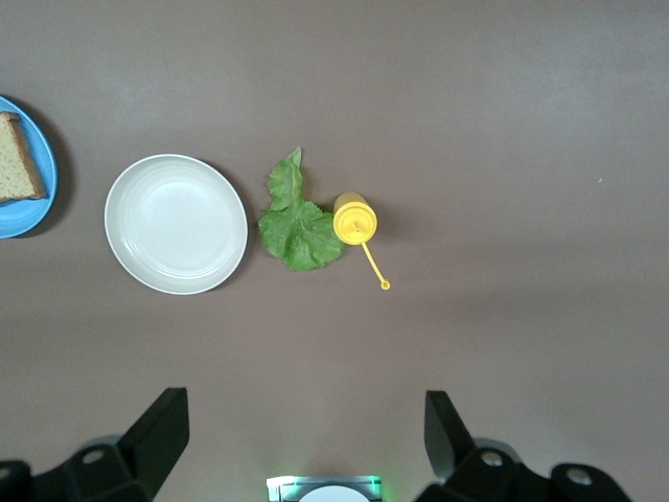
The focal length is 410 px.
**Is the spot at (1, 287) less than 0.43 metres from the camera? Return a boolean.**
False

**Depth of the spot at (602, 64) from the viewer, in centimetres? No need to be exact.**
Approx. 53 centimetres

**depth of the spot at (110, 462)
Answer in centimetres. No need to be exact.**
Approx. 10 centimetres

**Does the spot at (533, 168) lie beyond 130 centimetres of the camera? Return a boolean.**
False

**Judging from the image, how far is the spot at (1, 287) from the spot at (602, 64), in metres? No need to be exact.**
Approx. 0.91 metres

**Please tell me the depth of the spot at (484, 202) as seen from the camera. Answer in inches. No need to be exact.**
Approx. 23 inches

